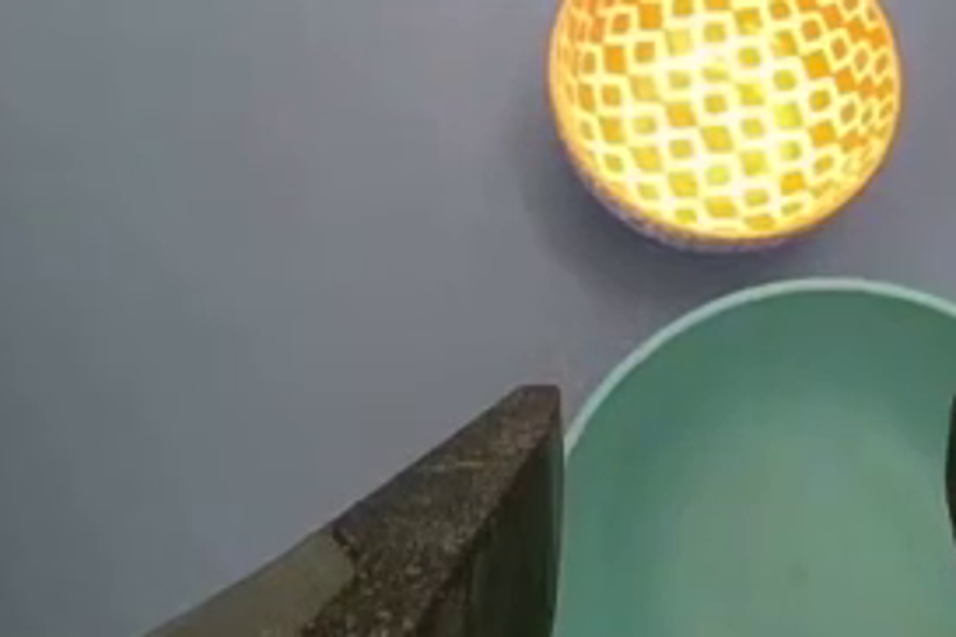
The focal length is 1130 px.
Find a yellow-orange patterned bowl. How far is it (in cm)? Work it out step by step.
Position in the image: (723, 57)
Opposite edges: (551, 82), (898, 82)
Apparent size = 898 − 551 = 347 px
Physical size ≈ 11.9 cm
Depth = focal length × physical size ÷ apparent size = 1130 × 11.9 ÷ 347 = 38.8 cm
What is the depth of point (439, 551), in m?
0.07
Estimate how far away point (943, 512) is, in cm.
32.3
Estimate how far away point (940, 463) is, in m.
0.32
